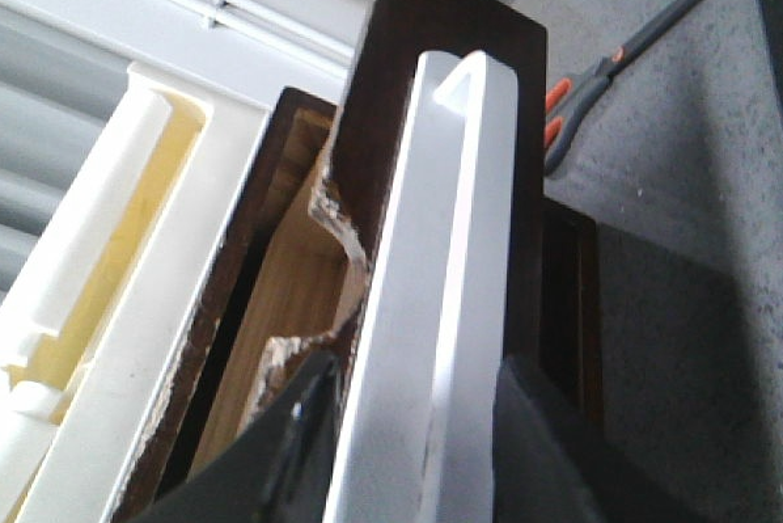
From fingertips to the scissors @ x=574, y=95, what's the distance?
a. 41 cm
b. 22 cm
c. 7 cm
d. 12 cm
a

